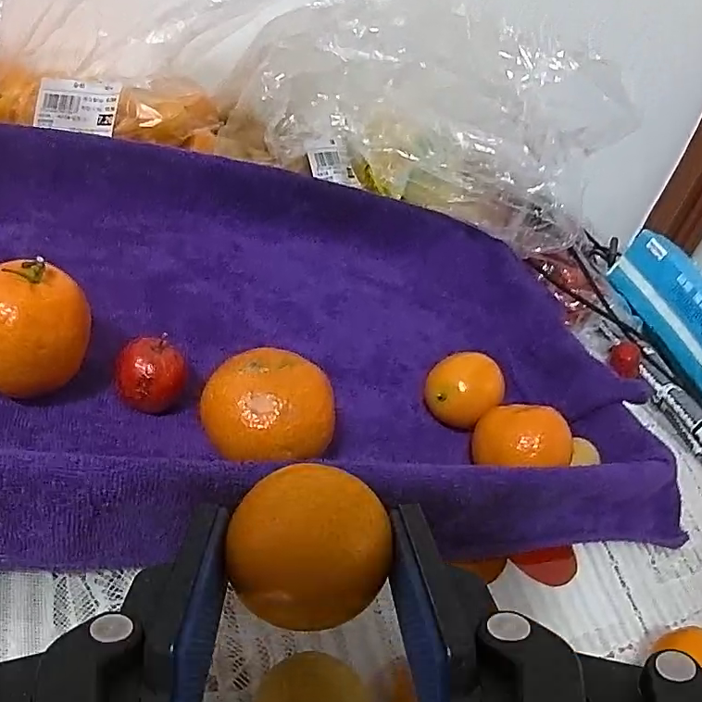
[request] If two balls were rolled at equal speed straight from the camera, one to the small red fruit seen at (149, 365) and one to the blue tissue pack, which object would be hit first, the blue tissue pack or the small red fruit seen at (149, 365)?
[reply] the small red fruit
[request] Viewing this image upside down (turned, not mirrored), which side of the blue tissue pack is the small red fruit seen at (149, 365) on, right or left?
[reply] right
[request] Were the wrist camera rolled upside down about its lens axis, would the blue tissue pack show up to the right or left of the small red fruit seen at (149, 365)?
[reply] left
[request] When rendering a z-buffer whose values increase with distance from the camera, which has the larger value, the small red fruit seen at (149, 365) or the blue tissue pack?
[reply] the blue tissue pack
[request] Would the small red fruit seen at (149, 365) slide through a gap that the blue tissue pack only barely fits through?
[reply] yes
